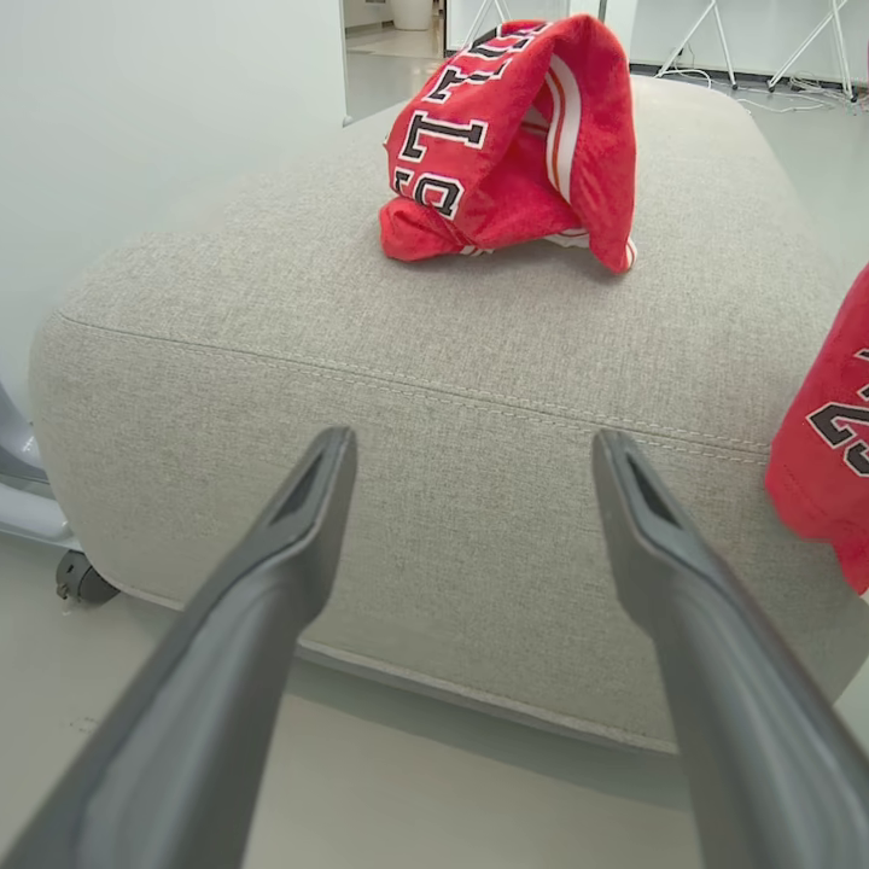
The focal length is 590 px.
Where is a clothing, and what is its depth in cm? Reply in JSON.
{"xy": [512, 130], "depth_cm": 28.9}
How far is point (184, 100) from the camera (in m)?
0.751
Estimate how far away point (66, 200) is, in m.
0.614
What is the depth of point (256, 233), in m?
0.369
